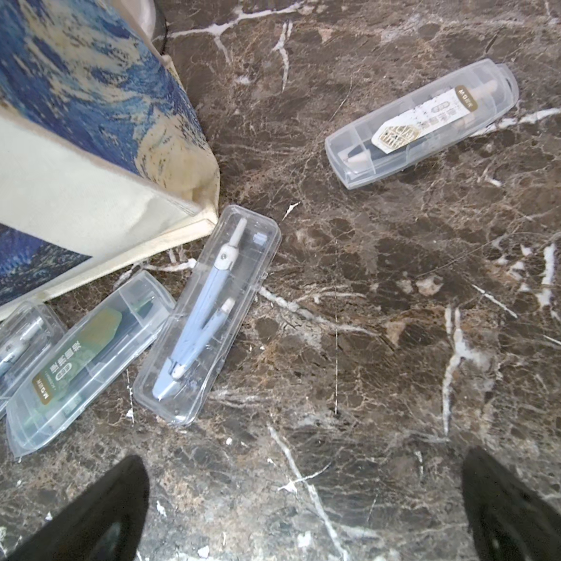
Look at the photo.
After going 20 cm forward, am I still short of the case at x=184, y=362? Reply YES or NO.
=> NO
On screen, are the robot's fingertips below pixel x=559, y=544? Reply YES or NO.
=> NO
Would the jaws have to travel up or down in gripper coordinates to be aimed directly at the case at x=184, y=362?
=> Down
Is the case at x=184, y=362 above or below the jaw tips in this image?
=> Above
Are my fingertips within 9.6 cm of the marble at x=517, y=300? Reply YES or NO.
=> NO
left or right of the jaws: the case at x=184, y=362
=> Left
